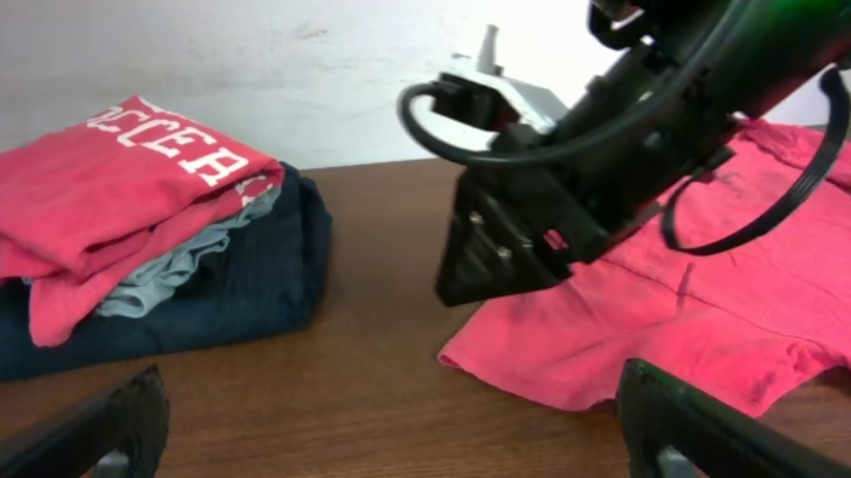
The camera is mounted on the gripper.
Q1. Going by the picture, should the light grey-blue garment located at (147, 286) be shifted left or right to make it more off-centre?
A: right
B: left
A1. B

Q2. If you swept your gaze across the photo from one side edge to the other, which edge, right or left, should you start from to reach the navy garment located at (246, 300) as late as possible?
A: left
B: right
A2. B

